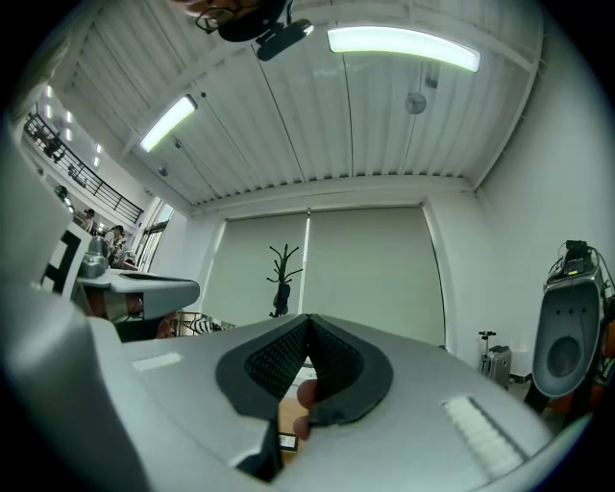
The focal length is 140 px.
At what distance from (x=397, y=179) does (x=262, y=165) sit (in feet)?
6.284

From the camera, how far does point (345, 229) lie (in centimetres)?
195.2

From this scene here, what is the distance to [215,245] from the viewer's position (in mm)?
2437

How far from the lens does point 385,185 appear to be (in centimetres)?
176.4

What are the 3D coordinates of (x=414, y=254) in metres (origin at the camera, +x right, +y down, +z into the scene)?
(1.314, 0.142, 1.558)

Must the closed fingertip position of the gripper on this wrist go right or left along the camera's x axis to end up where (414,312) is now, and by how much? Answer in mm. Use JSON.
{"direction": "right", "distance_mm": 1174}

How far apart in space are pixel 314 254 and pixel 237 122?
1.882 metres

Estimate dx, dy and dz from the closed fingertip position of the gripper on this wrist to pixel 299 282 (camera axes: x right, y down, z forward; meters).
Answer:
(-0.106, 0.458, 1.688)

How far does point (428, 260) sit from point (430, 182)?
1.117m

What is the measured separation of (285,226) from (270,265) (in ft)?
2.146

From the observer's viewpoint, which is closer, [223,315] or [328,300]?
[328,300]

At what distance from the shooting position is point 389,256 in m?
1.640

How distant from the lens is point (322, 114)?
47.61 inches

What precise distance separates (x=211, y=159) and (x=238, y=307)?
2205 millimetres

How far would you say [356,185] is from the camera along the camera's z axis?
1.880 m

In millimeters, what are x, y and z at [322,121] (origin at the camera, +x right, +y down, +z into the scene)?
(151, -1293, 1280)

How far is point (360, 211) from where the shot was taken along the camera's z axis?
200.6cm

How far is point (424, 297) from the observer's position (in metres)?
1.325

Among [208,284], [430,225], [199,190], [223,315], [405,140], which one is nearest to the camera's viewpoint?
[405,140]

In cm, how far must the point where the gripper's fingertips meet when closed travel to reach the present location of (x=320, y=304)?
165.8

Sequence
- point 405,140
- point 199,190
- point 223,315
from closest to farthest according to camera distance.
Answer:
point 405,140 → point 223,315 → point 199,190

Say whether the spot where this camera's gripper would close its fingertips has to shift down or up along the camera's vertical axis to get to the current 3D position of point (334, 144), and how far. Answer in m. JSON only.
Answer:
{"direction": "up", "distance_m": 1.224}

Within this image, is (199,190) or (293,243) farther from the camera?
(199,190)

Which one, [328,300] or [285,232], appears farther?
[285,232]

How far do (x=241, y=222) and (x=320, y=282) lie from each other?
1.834m

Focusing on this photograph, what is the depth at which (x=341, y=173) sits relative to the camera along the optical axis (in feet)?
6.309

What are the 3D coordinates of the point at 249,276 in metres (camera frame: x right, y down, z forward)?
(-0.866, 0.494, 2.017)
